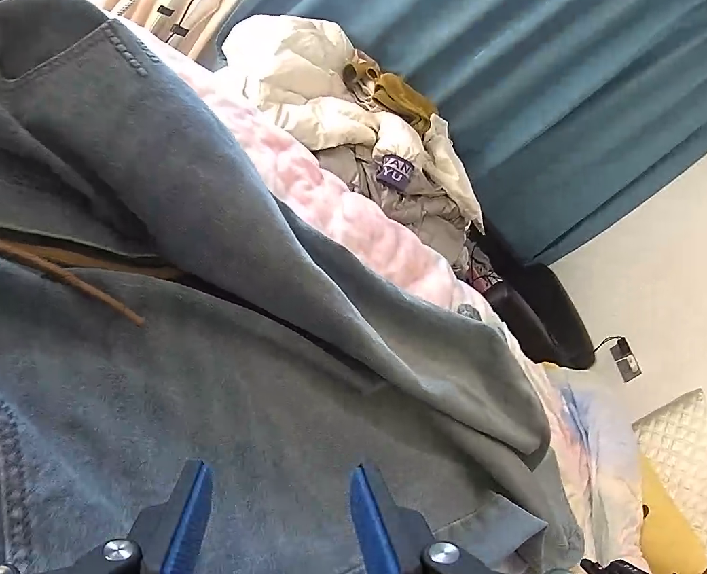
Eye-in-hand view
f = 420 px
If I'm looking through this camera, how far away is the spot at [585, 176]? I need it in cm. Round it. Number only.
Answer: 164
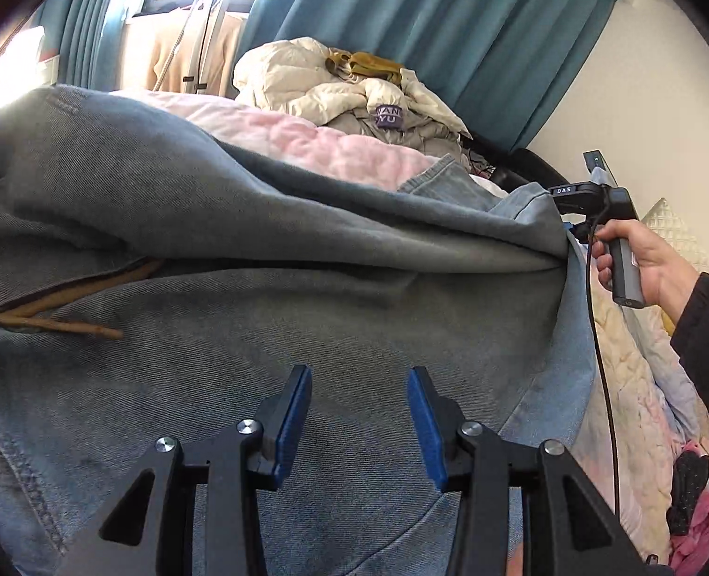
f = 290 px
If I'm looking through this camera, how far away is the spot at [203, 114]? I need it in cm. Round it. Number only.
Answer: 28
